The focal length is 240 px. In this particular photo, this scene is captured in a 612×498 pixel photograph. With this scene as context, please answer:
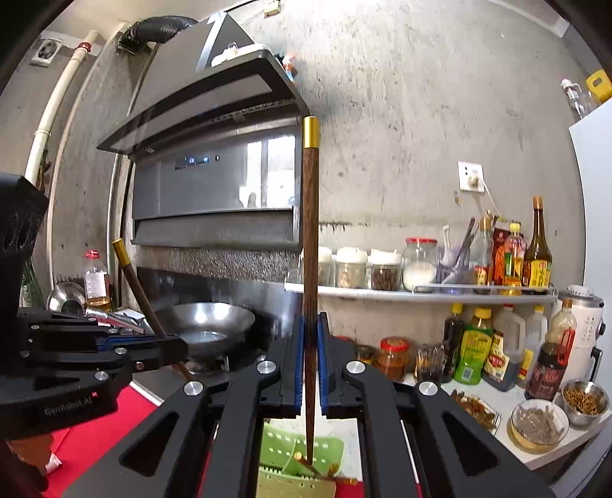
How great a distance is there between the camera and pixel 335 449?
24.9 cm

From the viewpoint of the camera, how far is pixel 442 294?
503 millimetres

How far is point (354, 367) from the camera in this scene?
7.9 centimetres

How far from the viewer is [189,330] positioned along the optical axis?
0.73 m

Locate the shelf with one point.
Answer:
(381, 293)

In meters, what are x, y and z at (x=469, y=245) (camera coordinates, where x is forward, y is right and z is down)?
(0.497, 0.408, -0.042)

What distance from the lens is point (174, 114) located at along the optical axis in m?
0.57

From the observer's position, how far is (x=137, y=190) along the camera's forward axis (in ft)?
2.94

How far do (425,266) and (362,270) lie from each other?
164mm

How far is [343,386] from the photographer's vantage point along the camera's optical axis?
0.242ft

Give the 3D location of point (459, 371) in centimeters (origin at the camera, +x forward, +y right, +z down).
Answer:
(54.9, 45.6, 33.2)

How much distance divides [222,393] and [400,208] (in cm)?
66.8

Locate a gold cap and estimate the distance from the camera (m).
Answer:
(310, 132), 0.096 m

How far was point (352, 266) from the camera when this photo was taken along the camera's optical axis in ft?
1.93

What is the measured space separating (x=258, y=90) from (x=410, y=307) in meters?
0.76

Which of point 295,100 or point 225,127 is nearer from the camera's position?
point 295,100

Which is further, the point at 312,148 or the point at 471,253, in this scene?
the point at 471,253

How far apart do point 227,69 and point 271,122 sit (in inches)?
10.09

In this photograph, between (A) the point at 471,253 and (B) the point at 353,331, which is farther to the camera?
(B) the point at 353,331
